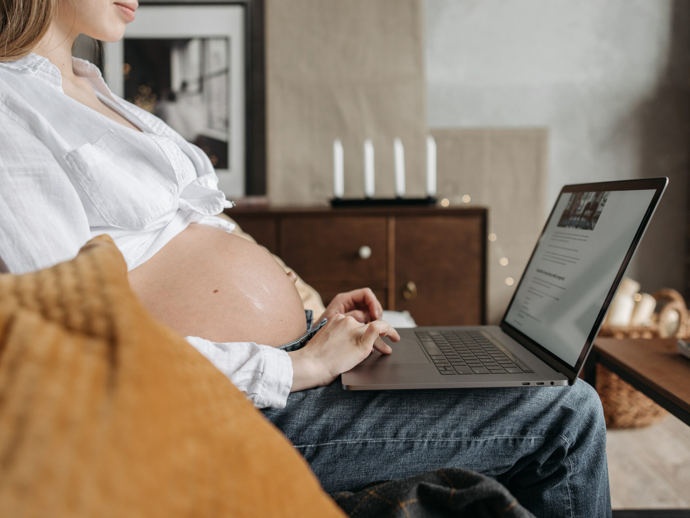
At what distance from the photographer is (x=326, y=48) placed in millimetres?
2069

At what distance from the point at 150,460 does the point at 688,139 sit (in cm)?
281

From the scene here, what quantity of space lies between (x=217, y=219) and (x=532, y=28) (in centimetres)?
203

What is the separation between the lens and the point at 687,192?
2420mm

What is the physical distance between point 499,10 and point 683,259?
4.86 ft

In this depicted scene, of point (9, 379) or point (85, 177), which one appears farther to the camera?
point (85, 177)

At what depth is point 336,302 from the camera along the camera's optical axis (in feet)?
3.09

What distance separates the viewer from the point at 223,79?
218 cm

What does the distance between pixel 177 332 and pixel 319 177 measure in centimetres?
148

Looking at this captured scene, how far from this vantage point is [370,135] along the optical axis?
2.11 metres

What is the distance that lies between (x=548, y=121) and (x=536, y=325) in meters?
1.86

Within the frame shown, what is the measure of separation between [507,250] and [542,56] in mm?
912

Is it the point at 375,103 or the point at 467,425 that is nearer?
the point at 467,425

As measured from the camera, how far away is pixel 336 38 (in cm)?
206

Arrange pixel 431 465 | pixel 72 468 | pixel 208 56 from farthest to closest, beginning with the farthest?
pixel 208 56
pixel 431 465
pixel 72 468

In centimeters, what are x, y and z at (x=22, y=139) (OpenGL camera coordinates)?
(-38, 14, -61)

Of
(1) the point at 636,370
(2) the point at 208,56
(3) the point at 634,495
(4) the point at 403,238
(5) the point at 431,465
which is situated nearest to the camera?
(5) the point at 431,465

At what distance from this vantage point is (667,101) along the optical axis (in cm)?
235

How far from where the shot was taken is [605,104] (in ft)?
7.71

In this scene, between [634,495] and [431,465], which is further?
[634,495]

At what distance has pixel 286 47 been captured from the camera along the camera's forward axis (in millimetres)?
2067

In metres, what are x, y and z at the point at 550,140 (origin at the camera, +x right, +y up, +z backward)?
(0.97, 0.55, -2.37)

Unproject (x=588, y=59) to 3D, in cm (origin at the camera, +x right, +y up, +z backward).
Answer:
(113, 92, -233)
